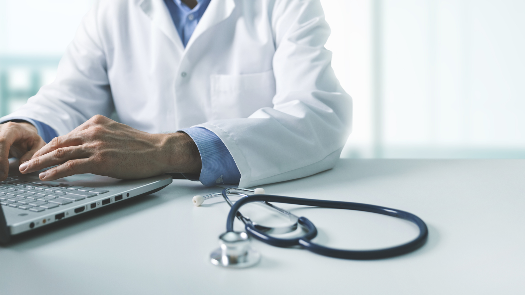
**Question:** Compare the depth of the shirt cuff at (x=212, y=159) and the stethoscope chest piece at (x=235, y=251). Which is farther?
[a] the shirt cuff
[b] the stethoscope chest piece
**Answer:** [a]

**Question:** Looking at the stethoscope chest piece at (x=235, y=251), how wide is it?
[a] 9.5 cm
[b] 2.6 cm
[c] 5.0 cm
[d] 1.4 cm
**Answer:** [c]

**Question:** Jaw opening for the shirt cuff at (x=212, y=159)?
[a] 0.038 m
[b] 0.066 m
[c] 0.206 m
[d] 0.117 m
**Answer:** [d]

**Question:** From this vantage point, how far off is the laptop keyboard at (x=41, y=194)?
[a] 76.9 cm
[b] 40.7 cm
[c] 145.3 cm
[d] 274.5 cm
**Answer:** [a]

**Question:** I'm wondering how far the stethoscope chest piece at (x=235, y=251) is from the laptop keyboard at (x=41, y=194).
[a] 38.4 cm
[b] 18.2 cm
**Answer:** [a]

